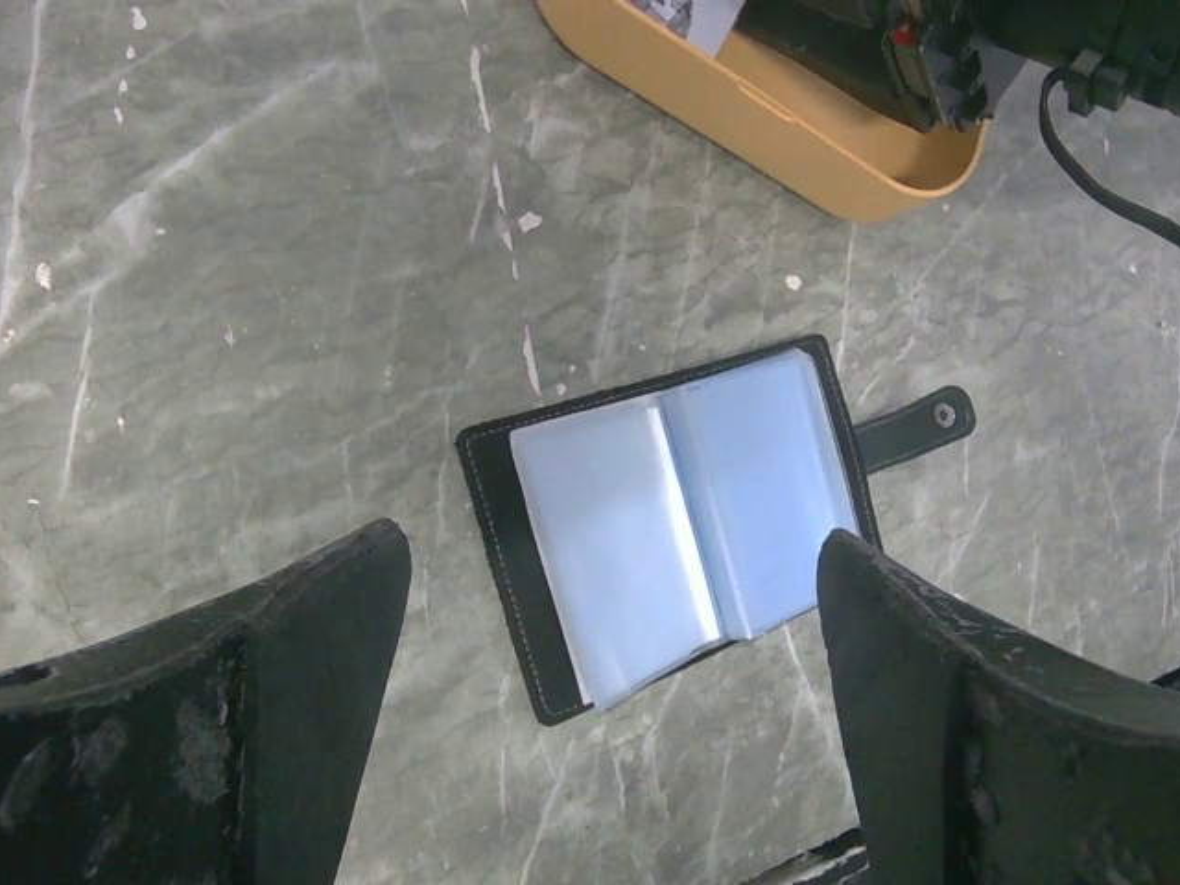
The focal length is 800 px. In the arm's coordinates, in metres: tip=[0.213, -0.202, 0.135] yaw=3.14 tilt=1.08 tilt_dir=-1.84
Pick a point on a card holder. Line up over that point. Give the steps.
Card holder: pixel (653, 406)
Where the gripper would land: (453, 542)
Gap right in the image ≈ 0.068 m
Gap up in the image ≈ 0.050 m
Image right, in the arm's axes = (cos(yaw), sin(yaw)) = (cos(3.14), sin(3.14)) = (-1.000, 0.002)
Image up, in the arm's axes = (-sin(yaw), cos(yaw)) = (-0.002, -1.000)
Move = gap right × image right + gap up × image up = 0.068 × (-1.000, 0.002) + 0.050 × (-0.002, -1.000) = (-0.068, -0.050) m
Goal = tip + move = (0.213, -0.202) + (-0.068, -0.050) = (0.145, -0.252) m
Length of the move = √((-0.068)² + (-0.050)²) = 0.084 m
Lined up already (within 0.02 m)? 0.084 ≥ 0.02, so no
